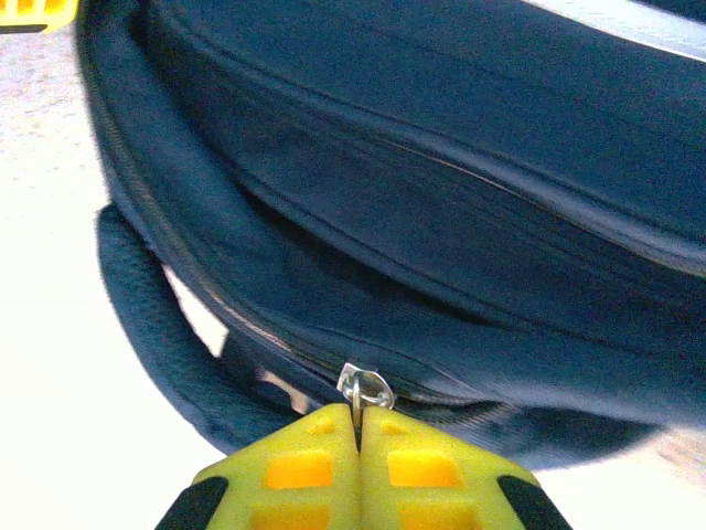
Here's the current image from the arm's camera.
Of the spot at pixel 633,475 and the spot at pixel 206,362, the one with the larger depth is the spot at pixel 633,475.
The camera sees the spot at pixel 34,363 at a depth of 22.5 cm.
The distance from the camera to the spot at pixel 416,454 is 7.0 cm.
